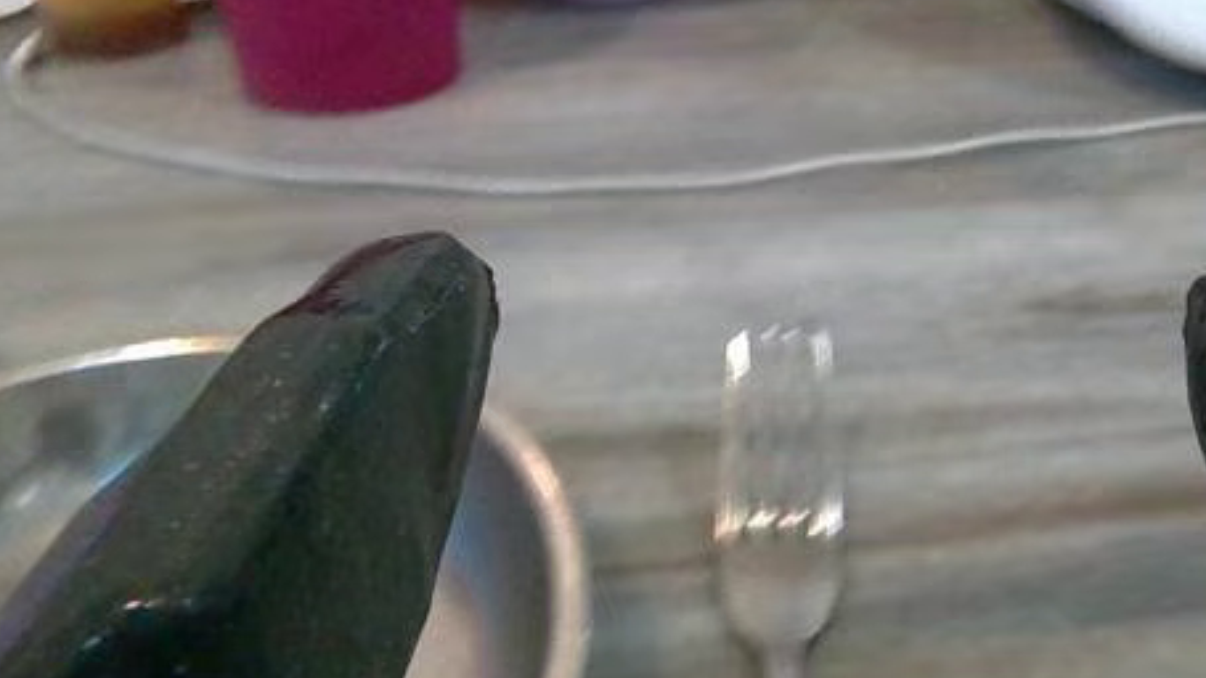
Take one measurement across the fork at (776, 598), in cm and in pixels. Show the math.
Real span ≈ 2.2 cm
Opposite edges: (722, 598), (838, 598)
Apparent span = 838 - 722 = 116 px
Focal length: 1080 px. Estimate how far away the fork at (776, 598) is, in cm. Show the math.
Depth = focal length · real span / apparent span = 1080 · 2.2 / 116 = 20.5 cm
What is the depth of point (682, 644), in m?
0.20
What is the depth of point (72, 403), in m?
0.21
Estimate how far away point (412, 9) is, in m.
0.40
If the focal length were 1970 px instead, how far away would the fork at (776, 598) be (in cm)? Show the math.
Depth = focal length · real span / apparent span = 1970 · 2.2 / 116 = 37.4 cm
